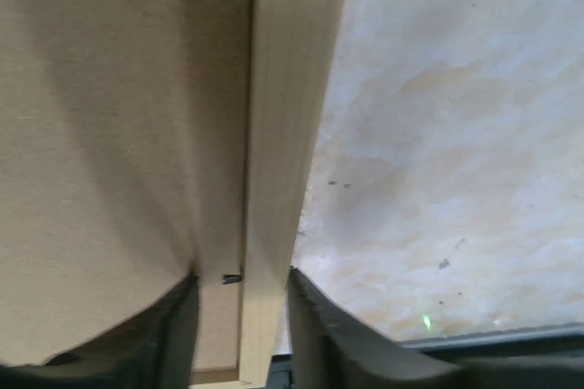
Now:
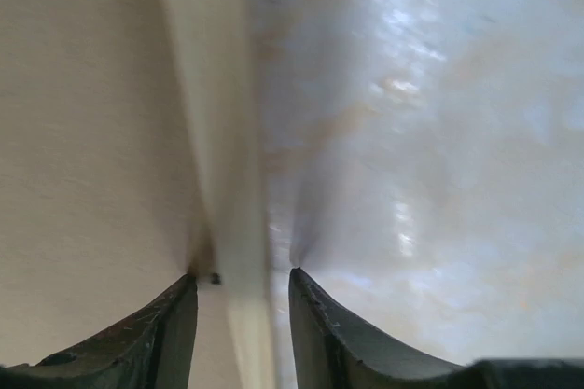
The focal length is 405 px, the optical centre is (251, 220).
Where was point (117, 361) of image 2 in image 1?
on the gripper
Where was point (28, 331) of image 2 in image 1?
[33, 143]
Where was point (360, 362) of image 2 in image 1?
on the gripper
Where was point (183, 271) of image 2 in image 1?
on the gripper
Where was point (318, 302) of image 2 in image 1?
on the gripper
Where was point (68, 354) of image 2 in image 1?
on the gripper
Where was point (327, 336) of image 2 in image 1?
on the gripper
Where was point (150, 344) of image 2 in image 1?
on the gripper
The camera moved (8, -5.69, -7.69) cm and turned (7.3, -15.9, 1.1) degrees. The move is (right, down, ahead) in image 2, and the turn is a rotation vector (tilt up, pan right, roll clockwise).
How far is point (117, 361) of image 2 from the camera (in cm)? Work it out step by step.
In image 1: it moves with the camera, so can't triangulate
Estimated depth ≈ 6.7 cm
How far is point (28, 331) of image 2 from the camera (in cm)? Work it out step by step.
In image 1: (33, 143)
Lens distortion: small
Corrected for the turn = (33, 143) rotated by (-7.3, 15.9, -1.1) degrees = (163, 203)
Parallax in x = 163 − 28 = 135 px
Pixels from centre = 163 − 251 = -88 px
Depth = (focal length × move right − pixels from centre × move ahead) ÷ parallax = (405 × 8 − (-88) × (-7.69)) ÷ 135 = (3240 − 676.72) ÷ 135 = 2563.28 ÷ 135 = 19.0 cm
